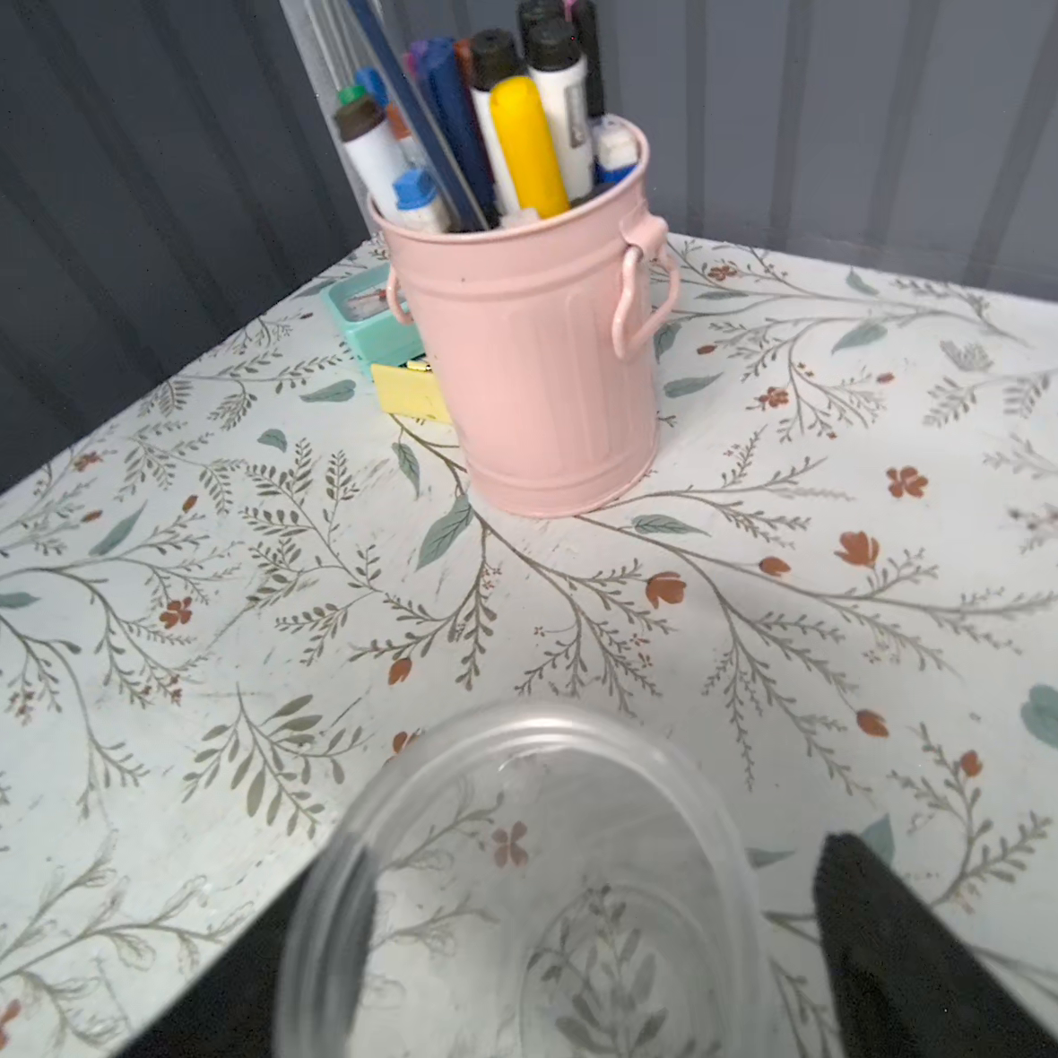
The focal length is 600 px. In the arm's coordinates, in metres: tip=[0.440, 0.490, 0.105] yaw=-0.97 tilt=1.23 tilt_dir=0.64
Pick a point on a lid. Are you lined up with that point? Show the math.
Lid: pixel (495, 47)
Spot straight below the gripper: (643, 979)
Offset right in the picture ≈ -0.023 m
Offset up in the picture ≈ 0.173 m
Picture right, in the arm's axes = (cos(yaw), sin(yaw)) = (cos(-0.97), sin(-0.97)) = (0.565, -0.825)
Picture up, in the arm's axes = (-sin(yaw), cos(yaw)) = (0.825, 0.565)
Move = offset right × picture right + offset up × picture up = -0.023 × (0.565, -0.825) + 0.173 × (0.825, 0.565) = (0.130, 0.117) m
New position = tip + move = (0.440, 0.490) + (0.130, 0.117) = (0.570, 0.607) m
Length of the move = √(0.130² + 0.117²) = 0.175 m
Lined up (within 0.02 m)? 0.175 ≥ 0.02, so no
